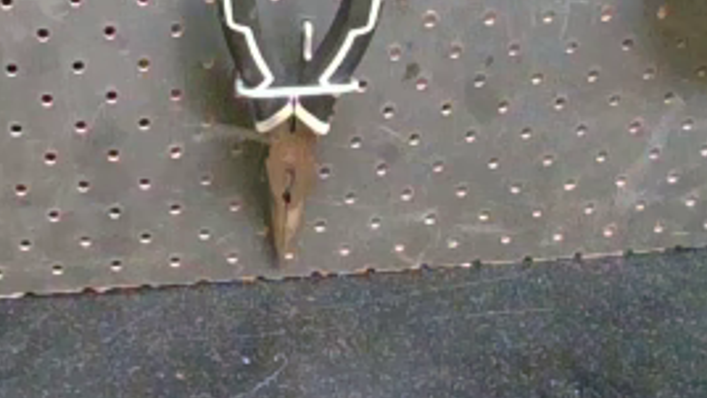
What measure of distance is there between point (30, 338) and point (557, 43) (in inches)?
9.93

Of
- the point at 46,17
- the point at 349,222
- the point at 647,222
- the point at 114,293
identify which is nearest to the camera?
the point at 46,17

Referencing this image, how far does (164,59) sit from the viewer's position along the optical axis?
33.0 centimetres

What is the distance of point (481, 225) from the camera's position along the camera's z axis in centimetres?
41.7

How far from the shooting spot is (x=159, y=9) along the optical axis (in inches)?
12.65

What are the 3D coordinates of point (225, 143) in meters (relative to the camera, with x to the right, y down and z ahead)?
(-0.053, -0.023, 0.355)

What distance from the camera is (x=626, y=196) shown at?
0.437 metres

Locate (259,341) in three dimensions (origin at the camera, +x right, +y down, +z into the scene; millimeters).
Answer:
(-39, 59, 354)

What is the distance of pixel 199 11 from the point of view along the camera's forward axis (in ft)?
1.074

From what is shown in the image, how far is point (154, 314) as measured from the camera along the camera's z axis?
358mm

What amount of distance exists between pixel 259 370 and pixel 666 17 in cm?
22.7

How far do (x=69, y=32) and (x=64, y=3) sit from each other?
0.011m

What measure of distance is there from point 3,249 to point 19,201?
2.3 centimetres

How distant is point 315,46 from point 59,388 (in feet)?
0.555

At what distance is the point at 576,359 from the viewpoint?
37.7cm

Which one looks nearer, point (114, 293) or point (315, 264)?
point (114, 293)

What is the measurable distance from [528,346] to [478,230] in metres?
0.062

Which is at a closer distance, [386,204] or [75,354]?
[75,354]

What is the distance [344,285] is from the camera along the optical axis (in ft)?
1.301

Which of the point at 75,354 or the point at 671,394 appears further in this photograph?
the point at 671,394

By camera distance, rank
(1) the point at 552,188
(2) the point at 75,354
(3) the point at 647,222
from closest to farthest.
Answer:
1. (2) the point at 75,354
2. (1) the point at 552,188
3. (3) the point at 647,222

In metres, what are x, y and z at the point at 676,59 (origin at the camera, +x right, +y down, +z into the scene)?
(0.135, -0.060, 0.413)

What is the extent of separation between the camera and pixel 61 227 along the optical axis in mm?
346
